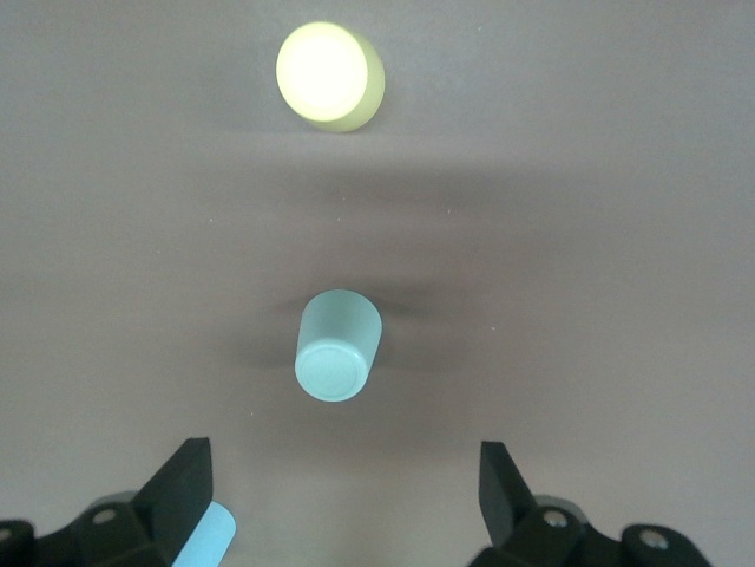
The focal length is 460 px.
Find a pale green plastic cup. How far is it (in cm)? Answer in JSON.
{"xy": [337, 346], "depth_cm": 34.5}
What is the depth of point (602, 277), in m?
0.405
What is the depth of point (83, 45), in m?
0.349
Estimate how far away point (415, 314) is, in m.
0.422
